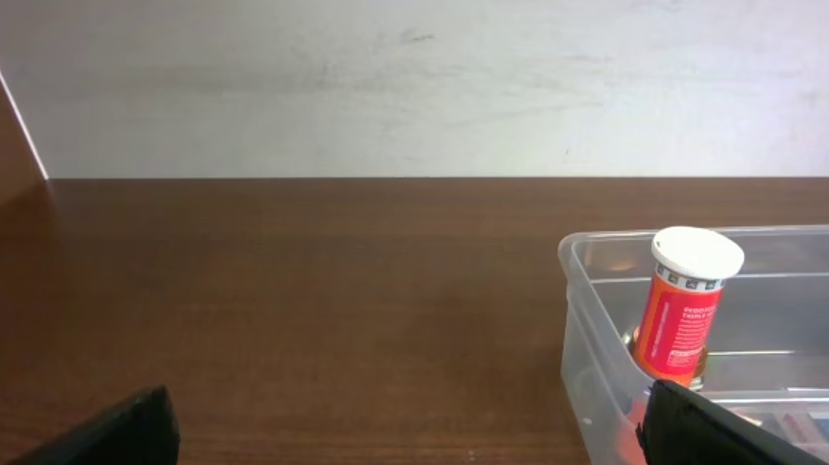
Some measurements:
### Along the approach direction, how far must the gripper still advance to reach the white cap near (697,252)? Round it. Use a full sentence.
Looking down the gripper's axis, the fingertips are behind the white cap near (697,252) by 11 cm.

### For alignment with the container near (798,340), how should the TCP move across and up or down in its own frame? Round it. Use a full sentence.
The in-plane displacement from the gripper axis to the container near (798,340) amounts to 27 cm right and 14 cm down.

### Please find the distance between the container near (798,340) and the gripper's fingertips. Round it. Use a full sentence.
The straight-line distance between the gripper tips and the container near (798,340) is 36 cm.

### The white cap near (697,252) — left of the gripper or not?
no

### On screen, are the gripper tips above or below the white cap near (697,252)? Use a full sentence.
In the image, the gripper tips are below the white cap near (697,252).

